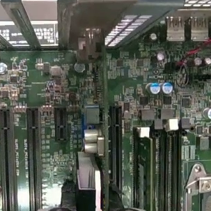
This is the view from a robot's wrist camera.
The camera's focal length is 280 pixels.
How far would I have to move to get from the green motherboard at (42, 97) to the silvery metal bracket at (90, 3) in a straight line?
approx 4.6 in

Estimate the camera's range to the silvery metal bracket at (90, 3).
Close to 4.0 in.

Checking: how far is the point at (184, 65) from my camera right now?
8.4 in.

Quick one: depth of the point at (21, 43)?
I'd say 7.2 in.

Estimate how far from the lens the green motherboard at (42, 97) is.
Estimated at 8.0 in.

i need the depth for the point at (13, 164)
7.9 in from the camera.

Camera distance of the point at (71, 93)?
8.2 in or so.

